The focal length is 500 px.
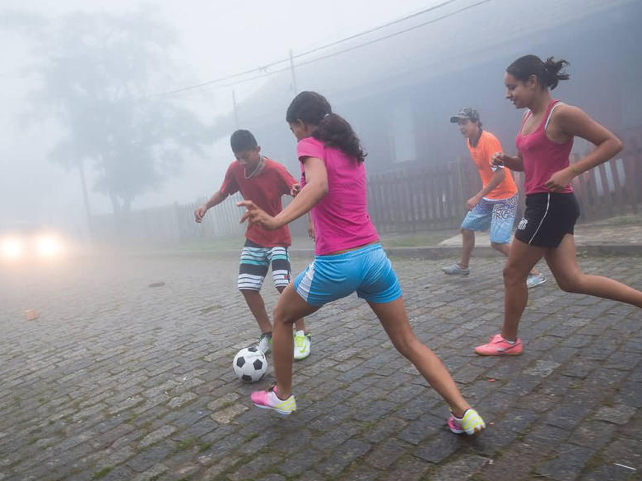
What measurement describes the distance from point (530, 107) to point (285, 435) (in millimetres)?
2590

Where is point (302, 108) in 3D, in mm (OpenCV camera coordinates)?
(-102, -712, 2721)

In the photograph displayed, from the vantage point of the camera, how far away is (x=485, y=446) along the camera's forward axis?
2529 mm

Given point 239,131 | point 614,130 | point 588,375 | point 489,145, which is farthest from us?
point 614,130

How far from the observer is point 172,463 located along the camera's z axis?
269cm

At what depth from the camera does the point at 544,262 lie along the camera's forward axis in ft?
21.9

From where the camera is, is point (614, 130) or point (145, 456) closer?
point (145, 456)

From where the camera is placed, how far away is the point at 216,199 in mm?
4643

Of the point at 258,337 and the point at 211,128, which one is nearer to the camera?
the point at 258,337

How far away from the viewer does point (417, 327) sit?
4599 millimetres

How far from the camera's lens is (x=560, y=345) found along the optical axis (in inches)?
146

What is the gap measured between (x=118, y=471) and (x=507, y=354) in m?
2.64

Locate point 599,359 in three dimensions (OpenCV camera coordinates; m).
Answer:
(1.80, 0.78, 3.37)

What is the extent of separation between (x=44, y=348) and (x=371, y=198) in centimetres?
838

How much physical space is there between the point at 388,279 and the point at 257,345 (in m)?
2.07

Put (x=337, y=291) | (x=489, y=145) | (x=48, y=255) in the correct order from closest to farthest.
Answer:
(x=337, y=291), (x=489, y=145), (x=48, y=255)

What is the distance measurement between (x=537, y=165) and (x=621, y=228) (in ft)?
18.2

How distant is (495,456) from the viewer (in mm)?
2438

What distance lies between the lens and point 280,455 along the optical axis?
8.72 feet

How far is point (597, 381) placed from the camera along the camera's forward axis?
3083mm

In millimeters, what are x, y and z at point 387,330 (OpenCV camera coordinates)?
(360, 492, 2783)

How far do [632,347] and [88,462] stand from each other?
3528 millimetres

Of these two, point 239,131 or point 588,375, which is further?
point 239,131
